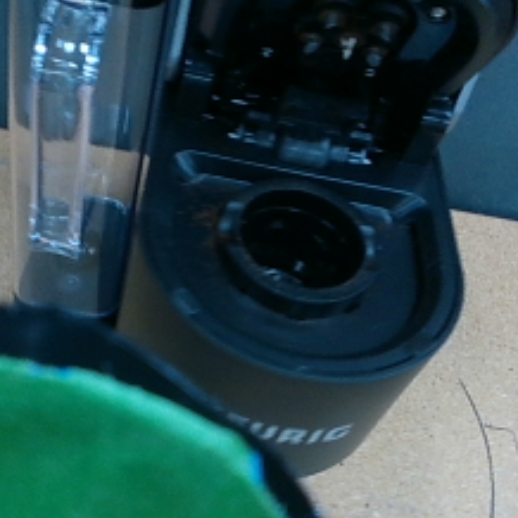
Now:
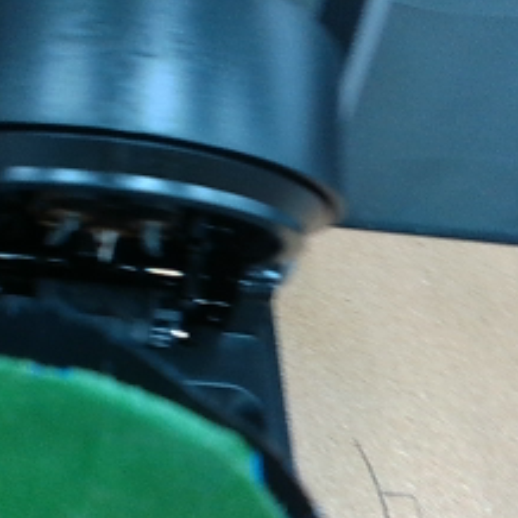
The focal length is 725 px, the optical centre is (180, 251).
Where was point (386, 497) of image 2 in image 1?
[486, 429]
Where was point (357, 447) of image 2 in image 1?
[461, 386]
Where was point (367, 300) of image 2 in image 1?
[472, 268]
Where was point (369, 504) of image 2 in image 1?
[471, 433]
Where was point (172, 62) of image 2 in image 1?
out of view
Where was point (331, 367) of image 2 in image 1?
hidden
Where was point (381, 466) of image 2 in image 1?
[483, 404]
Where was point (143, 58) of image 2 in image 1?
out of view
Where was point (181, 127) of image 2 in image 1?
out of view
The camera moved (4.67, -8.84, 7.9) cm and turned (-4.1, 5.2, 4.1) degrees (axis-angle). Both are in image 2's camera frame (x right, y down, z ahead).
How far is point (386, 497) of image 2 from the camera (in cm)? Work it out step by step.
In image 1: (486, 429)
Lens distortion: small
Corrected for the turn = (486, 429) rotated by (4.1, -5.2, -4.1) degrees = (417, 351)
Parallax in y = 351 - 497 = -146 px
Pixels from centre = 351 - 251 = 100 px
Depth = (focal length * move down - pixels from centre * move ahead) / parallax = (725 * (-8.84) - 100 * 7.9) / (-146) = (-6409 - 790) / (-146) = -7199 / (-146) = 49.3 cm
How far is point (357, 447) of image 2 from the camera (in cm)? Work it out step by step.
In image 1: (461, 386)
Lens distortion: small
Corrected for the turn = (461, 386) rotated by (4.1, -5.2, -4.1) degrees = (392, 312)
Parallax in y = 312 - 447 = -135 px
Pixels from centre = 312 - 251 = 61 px
Depth = (focal length * move down - pixels from centre * move ahead) / parallax = (725 * (-8.84) - 61 * 7.9) / (-135) = (-6409 - 481.9) / (-135) = -6890.9 / (-135) = 51.0 cm
